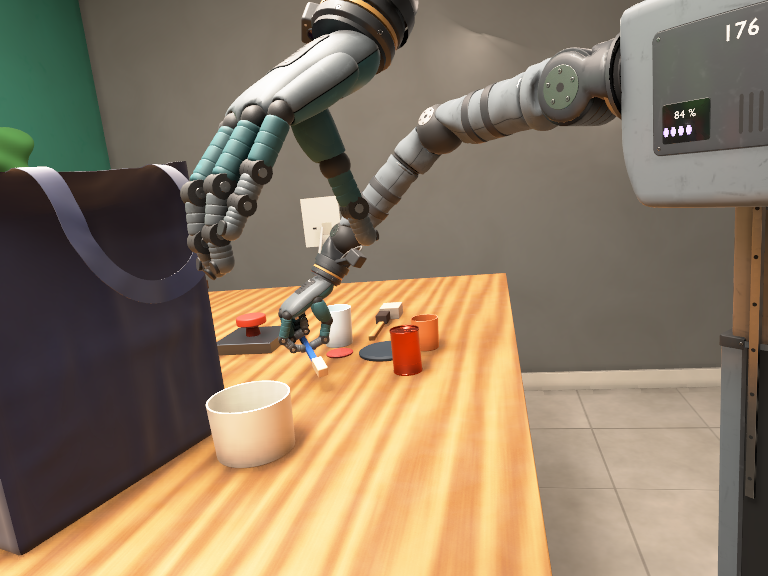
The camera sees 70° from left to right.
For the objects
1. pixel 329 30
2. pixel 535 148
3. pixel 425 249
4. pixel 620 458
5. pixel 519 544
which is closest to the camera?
pixel 329 30

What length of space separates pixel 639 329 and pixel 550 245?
58.0cm

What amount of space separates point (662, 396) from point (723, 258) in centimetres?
68.0

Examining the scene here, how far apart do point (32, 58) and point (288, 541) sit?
2.73 m

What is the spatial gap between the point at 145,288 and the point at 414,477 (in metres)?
0.37

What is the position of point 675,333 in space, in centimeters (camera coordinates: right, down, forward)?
(136.5, 21.3, 256.1)

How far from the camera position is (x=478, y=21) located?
2436 millimetres

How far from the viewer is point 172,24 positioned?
269.4cm

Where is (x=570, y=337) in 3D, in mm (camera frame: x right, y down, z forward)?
(906, 240, 2656)

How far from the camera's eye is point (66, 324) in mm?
619

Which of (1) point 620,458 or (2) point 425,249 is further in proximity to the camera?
(2) point 425,249

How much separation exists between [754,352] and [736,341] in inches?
0.98

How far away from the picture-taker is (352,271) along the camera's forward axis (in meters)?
2.79

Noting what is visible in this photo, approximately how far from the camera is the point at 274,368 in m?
1.09

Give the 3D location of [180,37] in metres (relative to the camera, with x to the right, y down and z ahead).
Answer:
(-1.005, -1.237, 2.701)

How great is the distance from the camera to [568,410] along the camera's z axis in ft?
8.12

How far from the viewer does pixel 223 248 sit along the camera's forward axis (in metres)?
0.32

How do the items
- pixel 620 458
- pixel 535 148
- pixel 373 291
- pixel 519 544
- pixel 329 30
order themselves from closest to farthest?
pixel 329 30 < pixel 519 544 < pixel 373 291 < pixel 620 458 < pixel 535 148

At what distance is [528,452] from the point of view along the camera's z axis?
2.214ft

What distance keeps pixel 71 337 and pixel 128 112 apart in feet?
8.53

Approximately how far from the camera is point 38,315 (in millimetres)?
592

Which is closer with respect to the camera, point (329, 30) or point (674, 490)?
point (329, 30)

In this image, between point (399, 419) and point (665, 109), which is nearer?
point (665, 109)
